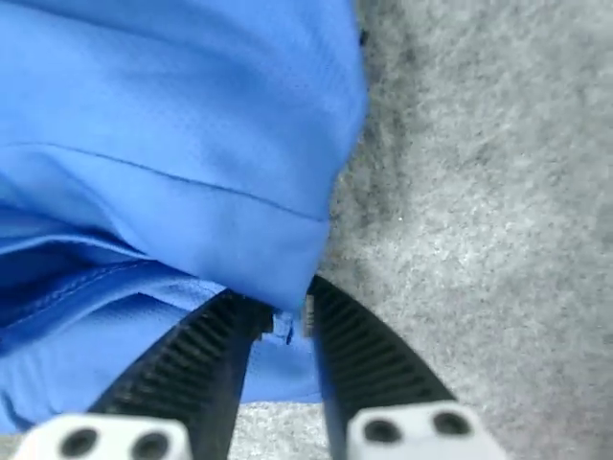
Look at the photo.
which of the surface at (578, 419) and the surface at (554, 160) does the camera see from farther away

the surface at (578, 419)

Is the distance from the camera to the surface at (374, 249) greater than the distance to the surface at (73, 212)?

yes

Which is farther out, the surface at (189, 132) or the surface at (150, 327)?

the surface at (150, 327)

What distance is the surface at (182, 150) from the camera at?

9.3 centimetres

